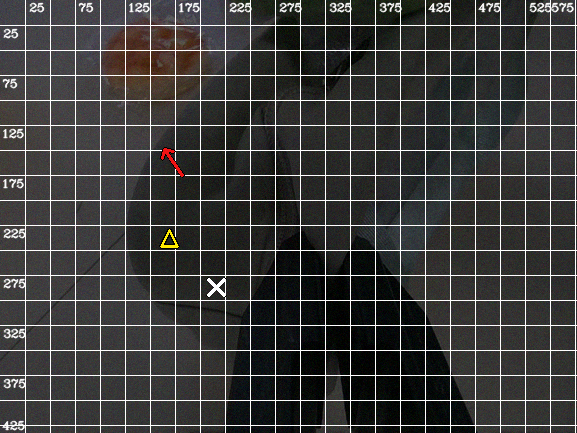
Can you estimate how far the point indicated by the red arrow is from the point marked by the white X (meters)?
0.046 m.
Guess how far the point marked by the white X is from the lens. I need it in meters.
0.114 m.
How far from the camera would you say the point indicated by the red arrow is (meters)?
0.105 m.
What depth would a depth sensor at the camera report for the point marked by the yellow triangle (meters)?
0.104 m.
